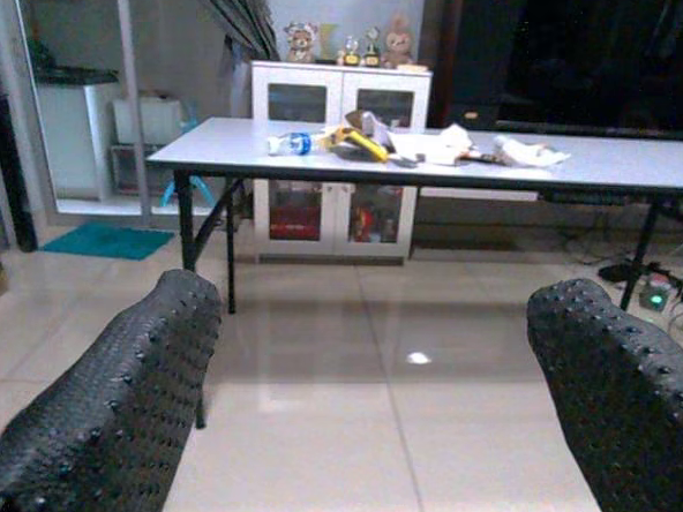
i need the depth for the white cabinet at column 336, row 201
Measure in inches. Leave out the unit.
79.2
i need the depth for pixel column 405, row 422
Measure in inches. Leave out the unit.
50.0
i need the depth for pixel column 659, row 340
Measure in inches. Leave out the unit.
2.9
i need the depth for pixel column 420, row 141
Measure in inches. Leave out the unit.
42.1
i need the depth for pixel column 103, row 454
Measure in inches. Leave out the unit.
2.3
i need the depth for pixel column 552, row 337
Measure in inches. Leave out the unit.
3.6
